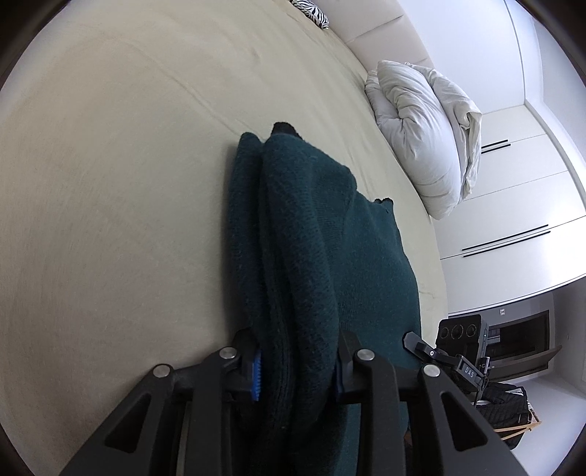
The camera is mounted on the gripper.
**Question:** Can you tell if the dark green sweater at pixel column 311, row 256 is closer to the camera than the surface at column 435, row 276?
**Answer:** yes

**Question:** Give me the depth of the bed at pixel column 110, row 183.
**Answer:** about 6.2 cm

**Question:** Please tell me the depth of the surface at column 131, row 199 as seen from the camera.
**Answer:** about 6.9 cm

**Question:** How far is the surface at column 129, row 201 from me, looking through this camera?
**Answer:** about 6.8 cm

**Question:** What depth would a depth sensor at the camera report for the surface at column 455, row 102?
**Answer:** about 49.6 cm

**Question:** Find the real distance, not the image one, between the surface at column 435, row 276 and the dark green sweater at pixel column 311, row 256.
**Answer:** about 84.5 cm

